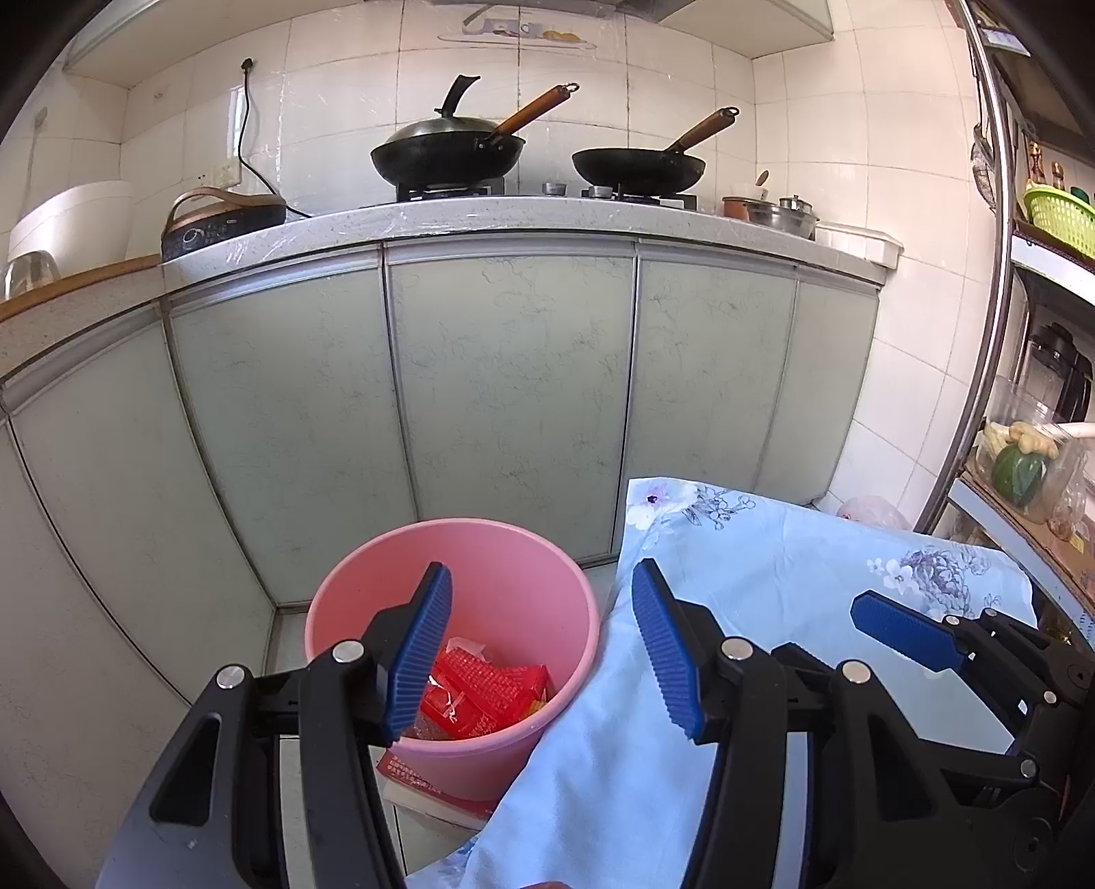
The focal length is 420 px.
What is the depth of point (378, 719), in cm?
6.3
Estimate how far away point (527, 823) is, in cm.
16.6
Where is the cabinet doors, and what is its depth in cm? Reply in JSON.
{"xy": [507, 383], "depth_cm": 66.6}
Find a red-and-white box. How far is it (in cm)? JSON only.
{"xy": [439, 787], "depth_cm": 32.0}
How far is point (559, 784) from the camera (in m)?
0.185
